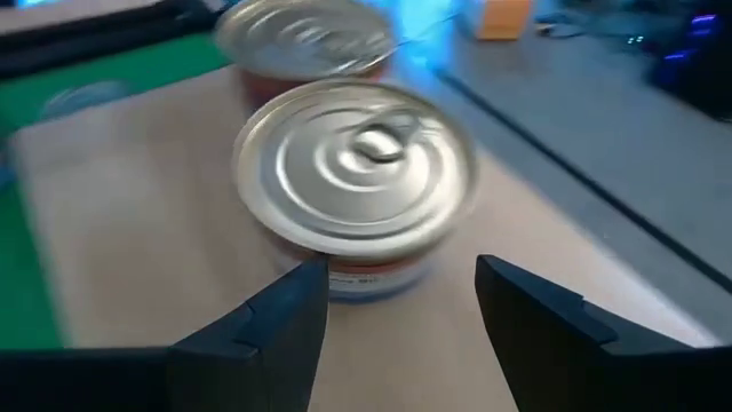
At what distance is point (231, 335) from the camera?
61mm

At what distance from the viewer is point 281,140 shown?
130mm

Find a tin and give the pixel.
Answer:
(357, 182)

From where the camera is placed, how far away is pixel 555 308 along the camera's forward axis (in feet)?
0.232

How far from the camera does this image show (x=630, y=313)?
14.8 centimetres

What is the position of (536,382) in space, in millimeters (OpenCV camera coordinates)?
(33, 36, 75)

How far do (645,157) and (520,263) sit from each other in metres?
1.725

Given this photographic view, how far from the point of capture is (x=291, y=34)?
17.4cm

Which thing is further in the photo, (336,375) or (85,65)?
(85,65)

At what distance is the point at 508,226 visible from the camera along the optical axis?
17.0 centimetres

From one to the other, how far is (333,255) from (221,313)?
0.188 ft

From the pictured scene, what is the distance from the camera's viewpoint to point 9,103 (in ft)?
1.319

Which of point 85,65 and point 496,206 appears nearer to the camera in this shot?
point 496,206

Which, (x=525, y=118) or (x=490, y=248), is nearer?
(x=490, y=248)

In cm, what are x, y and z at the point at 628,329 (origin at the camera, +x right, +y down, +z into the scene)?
(4.4, 2.1, 6.3)

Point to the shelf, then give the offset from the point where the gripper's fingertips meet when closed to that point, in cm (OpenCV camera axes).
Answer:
[126,239], offset (-11.2, -0.6, 4.1)

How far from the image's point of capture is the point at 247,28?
6.87 inches

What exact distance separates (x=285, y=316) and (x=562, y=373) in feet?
0.170
